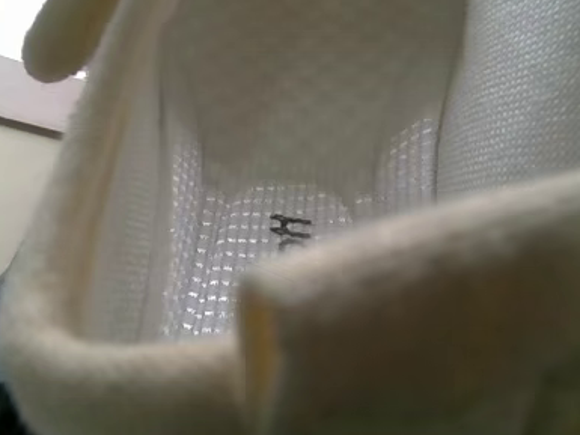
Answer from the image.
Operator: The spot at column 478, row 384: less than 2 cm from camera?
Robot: no
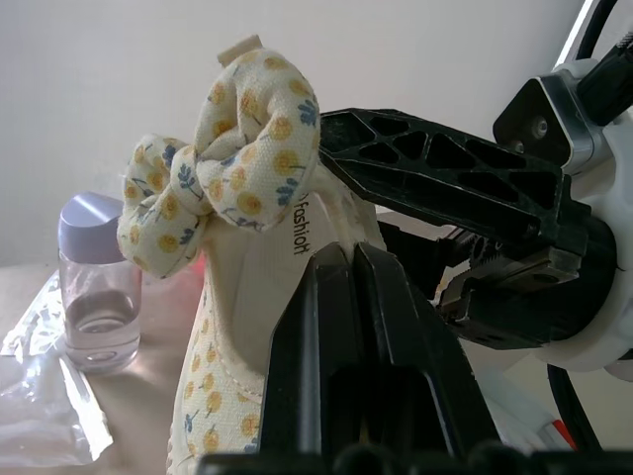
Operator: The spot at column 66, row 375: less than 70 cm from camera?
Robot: yes
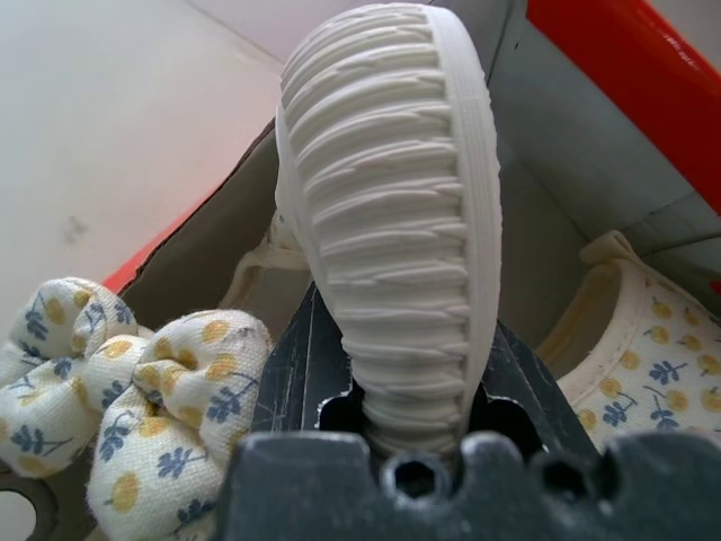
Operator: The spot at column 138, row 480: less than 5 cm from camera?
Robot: no
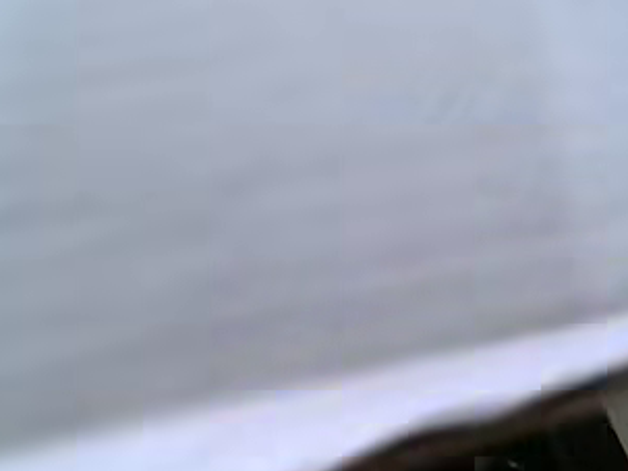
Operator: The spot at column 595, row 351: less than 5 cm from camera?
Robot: no
